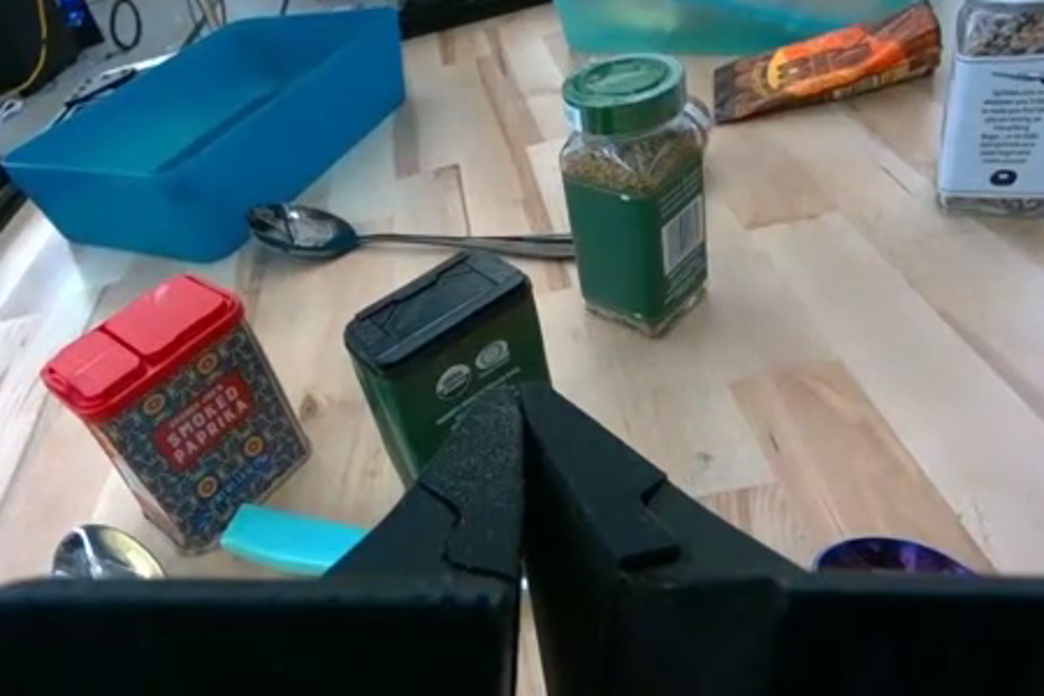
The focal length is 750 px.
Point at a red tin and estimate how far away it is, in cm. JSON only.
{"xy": [177, 407], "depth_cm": 25.8}
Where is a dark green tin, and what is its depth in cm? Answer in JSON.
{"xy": [448, 363], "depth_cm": 23.1}
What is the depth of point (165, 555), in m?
0.286
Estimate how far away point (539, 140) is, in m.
0.489
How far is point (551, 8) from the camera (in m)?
0.684
